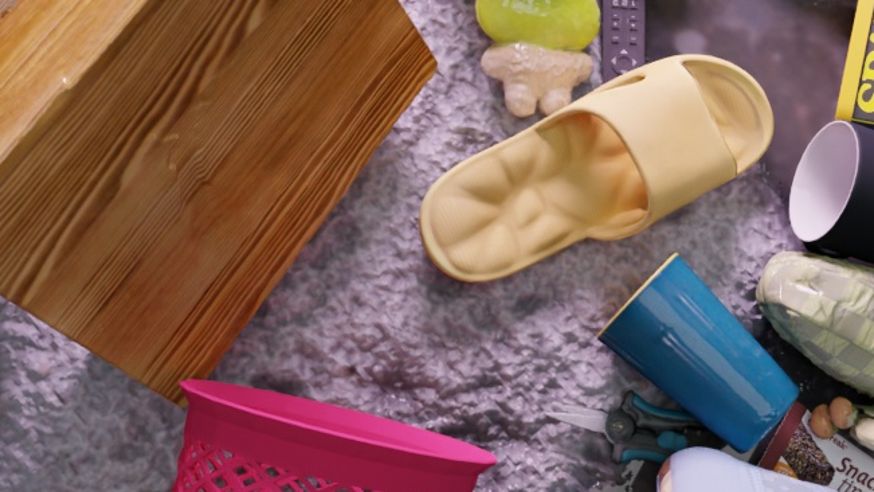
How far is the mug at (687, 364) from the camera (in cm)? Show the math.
Edge pixels: (633, 293), (778, 424)
Physical span ≈ 12.8 cm
Apparent span = √((778 - 633)² + (424 - 293)²) = 195 px
Focal length ≈ 1230 px
Distance = focal length × physical span / apparent span = 1230 × 12.8 / 195 = 80.7 cm
